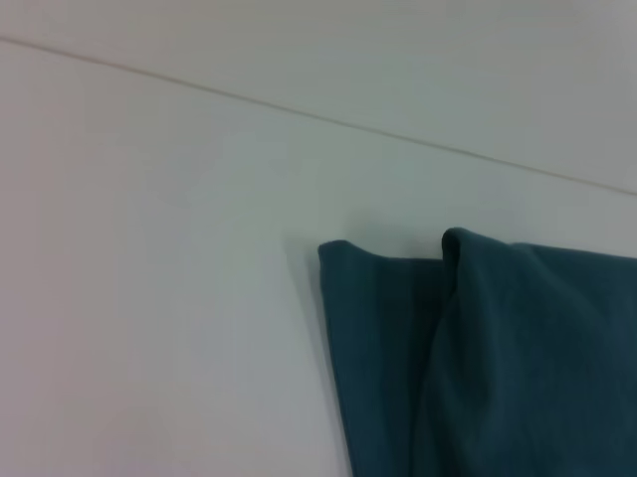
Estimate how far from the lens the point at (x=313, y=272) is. ~249 millimeters
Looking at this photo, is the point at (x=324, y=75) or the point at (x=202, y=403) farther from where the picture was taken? the point at (x=324, y=75)
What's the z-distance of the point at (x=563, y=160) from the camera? ~363 millimeters
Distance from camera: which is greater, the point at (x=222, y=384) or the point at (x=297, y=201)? the point at (x=297, y=201)
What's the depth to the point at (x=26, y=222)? ~219 millimeters
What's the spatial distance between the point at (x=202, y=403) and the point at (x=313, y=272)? ~73 millimeters
